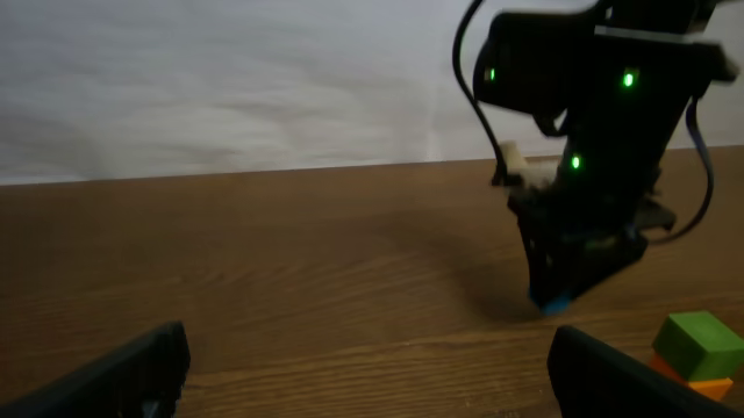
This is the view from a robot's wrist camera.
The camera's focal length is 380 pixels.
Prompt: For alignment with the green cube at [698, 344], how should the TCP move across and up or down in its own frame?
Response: Shift 18.3 centimeters to the right and 8.8 centimeters down.

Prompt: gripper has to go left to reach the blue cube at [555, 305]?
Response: no

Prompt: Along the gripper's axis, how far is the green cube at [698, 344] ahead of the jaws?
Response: Around 9.7 centimeters to go.

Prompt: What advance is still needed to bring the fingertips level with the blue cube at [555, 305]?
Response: 19.5 centimeters ahead.

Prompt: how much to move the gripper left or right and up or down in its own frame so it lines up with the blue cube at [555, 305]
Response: Aligning the claw with the blue cube at [555, 305] in the gripper's own frame takes 15.5 centimeters to the right and 14.8 centimeters down.

